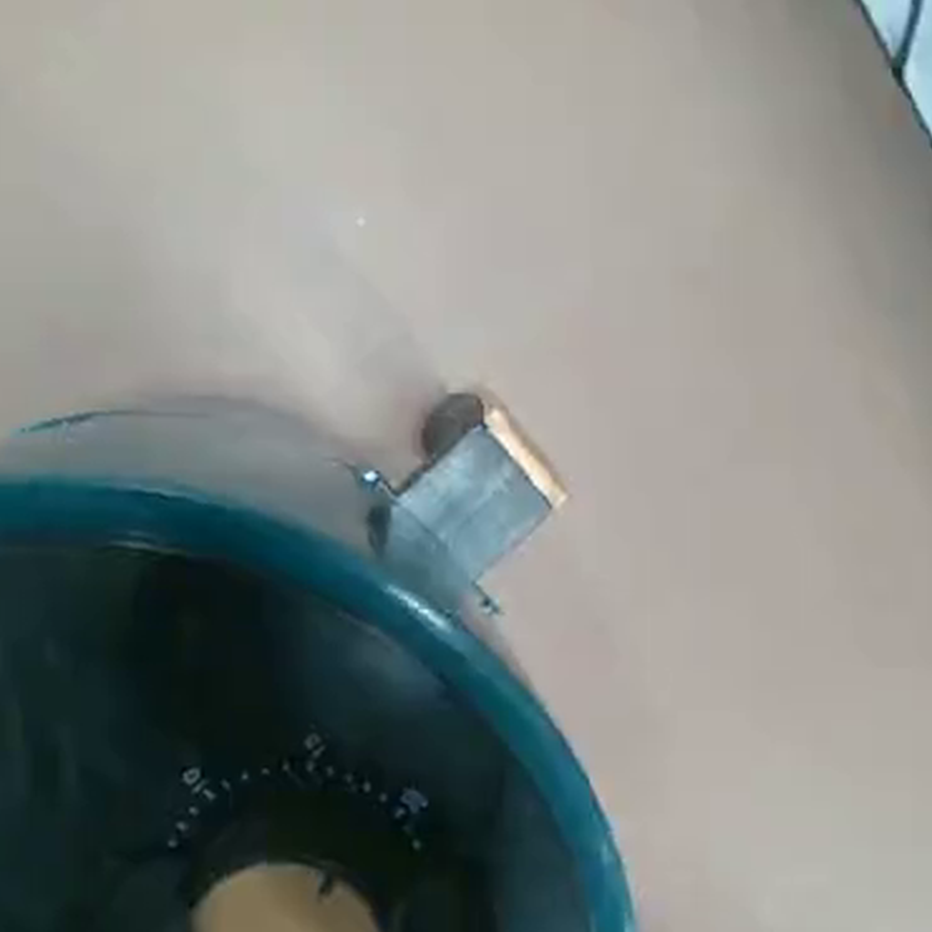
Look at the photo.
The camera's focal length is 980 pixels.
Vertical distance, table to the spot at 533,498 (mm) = 140
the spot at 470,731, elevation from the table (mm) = 263
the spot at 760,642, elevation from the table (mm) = 0
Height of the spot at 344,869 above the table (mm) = 284
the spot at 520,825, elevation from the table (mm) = 264
